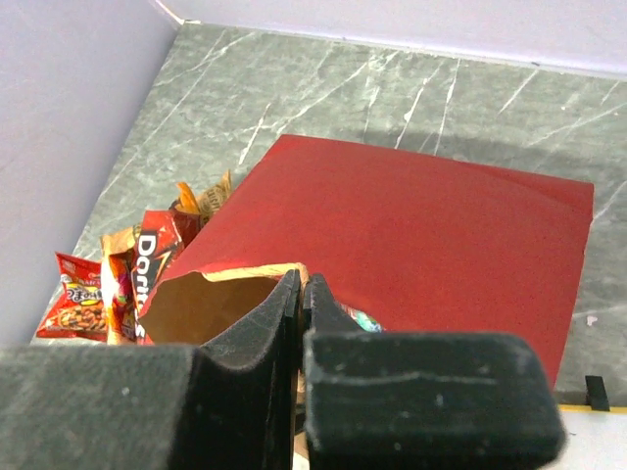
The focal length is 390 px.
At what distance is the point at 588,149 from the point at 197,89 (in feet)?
1.933

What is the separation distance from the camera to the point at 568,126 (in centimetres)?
41.8

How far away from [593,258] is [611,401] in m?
0.134

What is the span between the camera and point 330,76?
562mm

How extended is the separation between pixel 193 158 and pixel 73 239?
0.308m

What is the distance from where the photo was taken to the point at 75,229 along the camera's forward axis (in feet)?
2.380

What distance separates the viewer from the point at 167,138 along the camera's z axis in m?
0.672

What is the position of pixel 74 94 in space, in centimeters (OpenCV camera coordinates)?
(-42.0, -23.5, 65.0)

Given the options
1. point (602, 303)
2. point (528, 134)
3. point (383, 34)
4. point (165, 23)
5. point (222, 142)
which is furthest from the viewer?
point (165, 23)

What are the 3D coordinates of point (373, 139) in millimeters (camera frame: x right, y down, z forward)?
(70, -123, 510)

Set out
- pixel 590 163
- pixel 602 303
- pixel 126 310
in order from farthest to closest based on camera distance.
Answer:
pixel 126 310 > pixel 590 163 > pixel 602 303

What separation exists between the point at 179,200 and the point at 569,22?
490 mm

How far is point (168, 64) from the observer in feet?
2.364

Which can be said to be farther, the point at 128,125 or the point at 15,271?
the point at 128,125

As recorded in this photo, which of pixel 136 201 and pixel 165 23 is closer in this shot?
pixel 136 201

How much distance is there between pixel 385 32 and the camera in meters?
0.527

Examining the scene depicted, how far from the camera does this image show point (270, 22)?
2.039 feet

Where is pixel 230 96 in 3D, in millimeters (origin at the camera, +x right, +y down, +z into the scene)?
(-149, -224, 634)

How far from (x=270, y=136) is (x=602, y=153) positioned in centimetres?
41.7

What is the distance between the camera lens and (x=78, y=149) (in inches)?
26.89

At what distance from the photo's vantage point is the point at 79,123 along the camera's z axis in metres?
0.671

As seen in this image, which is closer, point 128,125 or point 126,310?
point 126,310

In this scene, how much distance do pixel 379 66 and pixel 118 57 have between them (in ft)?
1.579
